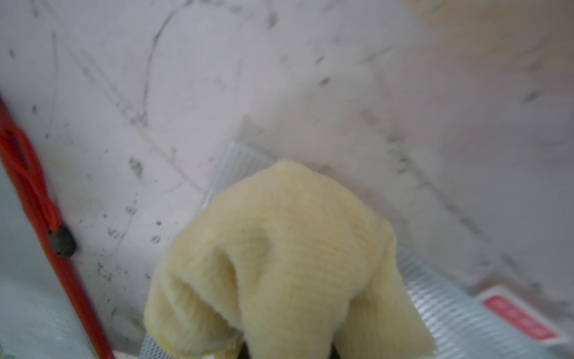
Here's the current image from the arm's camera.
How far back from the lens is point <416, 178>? Approx. 7.9 centimeters.
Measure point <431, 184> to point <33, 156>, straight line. Approx. 20.9 centimeters.
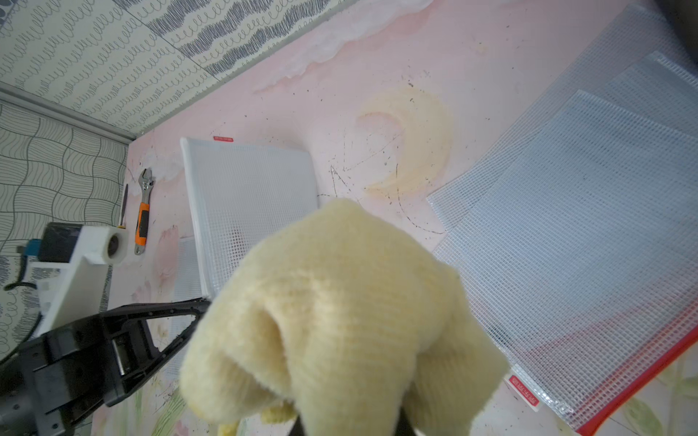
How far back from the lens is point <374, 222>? Approx. 7.7 centimeters.
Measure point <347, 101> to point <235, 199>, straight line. Approx. 22.9 centimeters.
